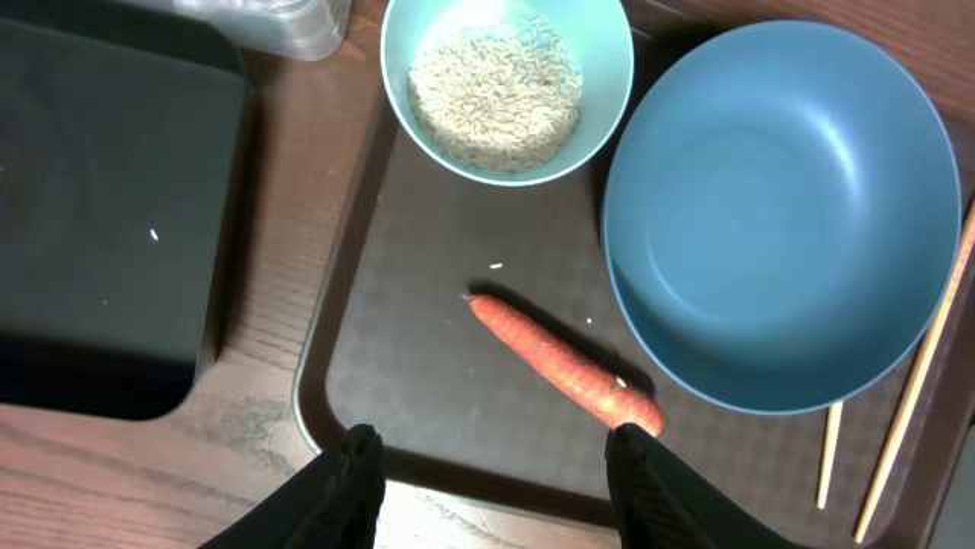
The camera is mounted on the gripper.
Question: How far would I have to move to get from the brown serving tray near (407, 371) to the rice near (495, 77) in a straight line?
Options: 168 mm | 80 mm
Answer: 168 mm

Question: How far should the jaws open to grab the carrot near (594, 388) (mm)?
Answer: 22 mm

Question: How far off is the carrot near (594, 388) from the small pale-blue bowl near (611, 77)?
Options: 71 mm | 107 mm | 47 mm | 162 mm
Answer: 162 mm

Question: Okay, and how long is the carrot near (594, 388)?
Options: 62 mm | 125 mm | 31 mm | 251 mm
Answer: 125 mm

